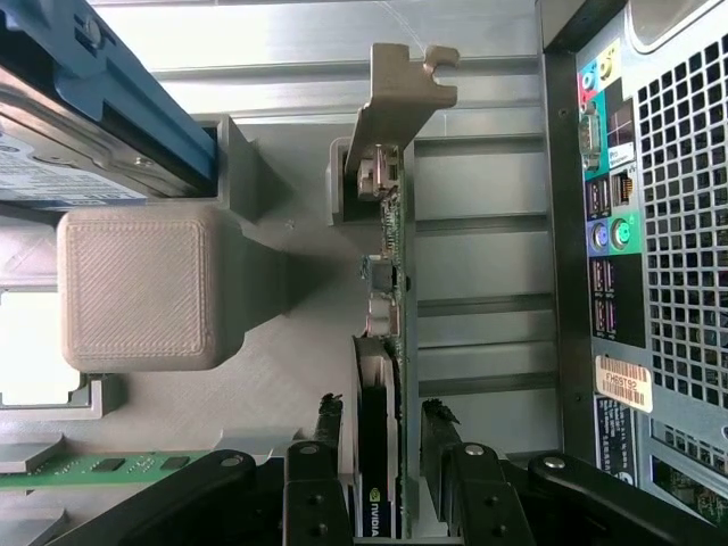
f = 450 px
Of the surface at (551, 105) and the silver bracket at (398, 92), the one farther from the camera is the surface at (551, 105).
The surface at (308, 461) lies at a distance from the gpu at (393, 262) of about 7.0 cm.
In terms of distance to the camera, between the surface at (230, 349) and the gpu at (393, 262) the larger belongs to the gpu at (393, 262).
